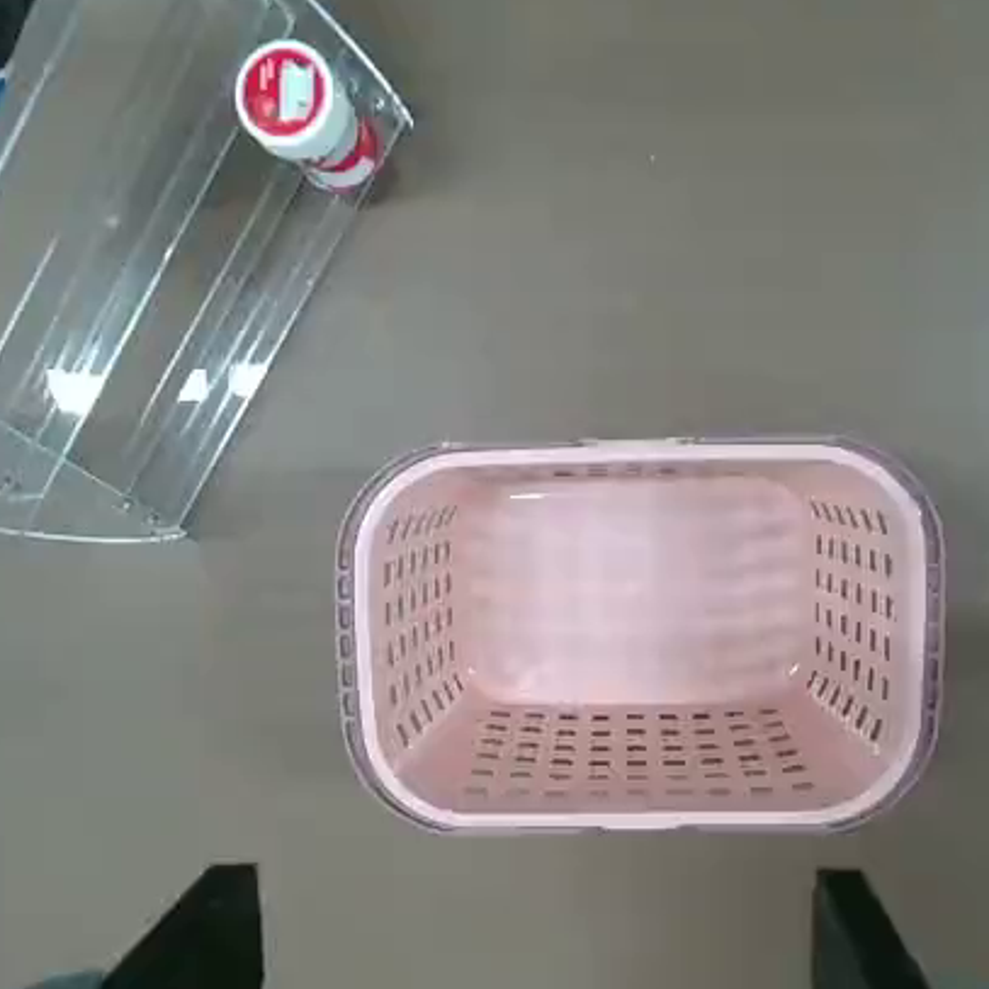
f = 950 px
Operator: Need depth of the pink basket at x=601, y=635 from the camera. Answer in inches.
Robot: 25.3
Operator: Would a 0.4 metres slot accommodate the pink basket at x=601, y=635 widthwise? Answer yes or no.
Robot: yes
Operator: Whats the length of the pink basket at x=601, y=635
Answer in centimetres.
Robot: 29.7
